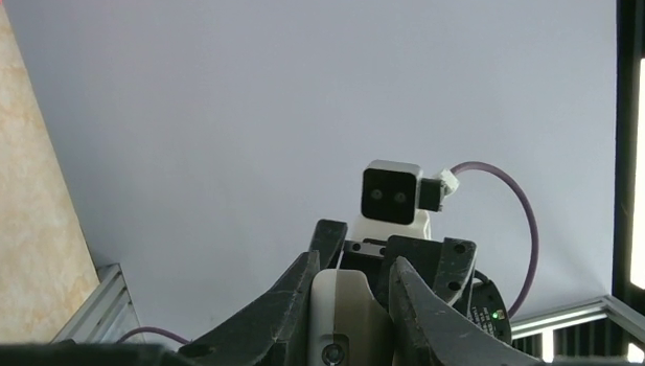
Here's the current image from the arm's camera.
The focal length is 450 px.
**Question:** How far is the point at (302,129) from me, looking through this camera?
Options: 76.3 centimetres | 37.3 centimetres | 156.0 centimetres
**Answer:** 76.3 centimetres

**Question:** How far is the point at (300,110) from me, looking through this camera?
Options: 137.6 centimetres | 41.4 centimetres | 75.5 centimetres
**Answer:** 75.5 centimetres

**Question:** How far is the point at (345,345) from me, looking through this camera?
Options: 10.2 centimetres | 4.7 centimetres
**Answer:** 10.2 centimetres

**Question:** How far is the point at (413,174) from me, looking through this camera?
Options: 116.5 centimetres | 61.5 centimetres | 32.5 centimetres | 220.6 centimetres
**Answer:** 32.5 centimetres

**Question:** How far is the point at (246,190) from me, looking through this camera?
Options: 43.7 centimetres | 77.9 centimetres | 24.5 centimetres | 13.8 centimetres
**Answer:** 77.9 centimetres

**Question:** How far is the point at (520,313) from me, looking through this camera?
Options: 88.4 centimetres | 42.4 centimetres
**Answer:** 88.4 centimetres

